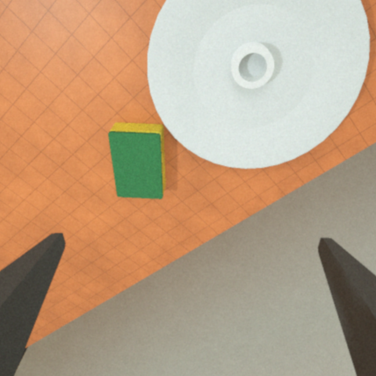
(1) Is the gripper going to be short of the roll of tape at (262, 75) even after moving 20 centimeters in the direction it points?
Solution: yes
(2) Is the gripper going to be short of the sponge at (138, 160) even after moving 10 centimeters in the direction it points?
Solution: yes
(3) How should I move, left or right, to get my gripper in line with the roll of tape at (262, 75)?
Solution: Right, as far as I can tell.
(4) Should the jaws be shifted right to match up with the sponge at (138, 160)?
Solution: no
